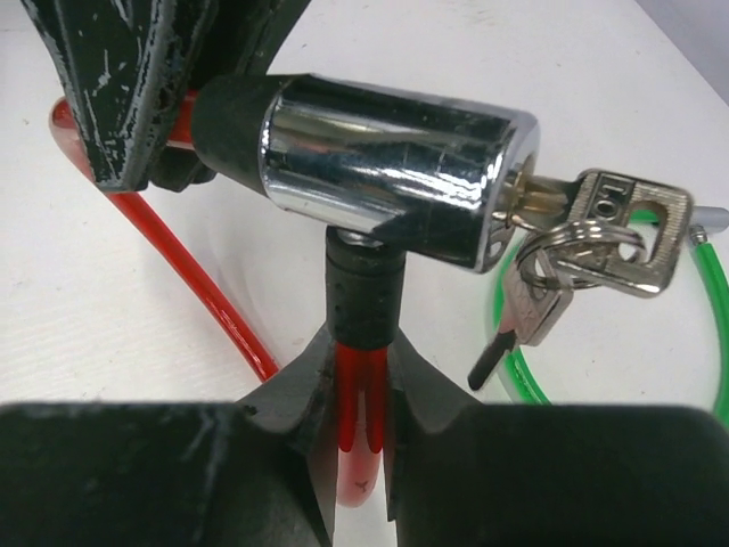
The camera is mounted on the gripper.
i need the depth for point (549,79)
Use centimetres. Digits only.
43.5

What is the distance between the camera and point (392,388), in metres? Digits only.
0.089

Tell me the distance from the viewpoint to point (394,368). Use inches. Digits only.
3.9

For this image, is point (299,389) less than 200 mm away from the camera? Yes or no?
Yes

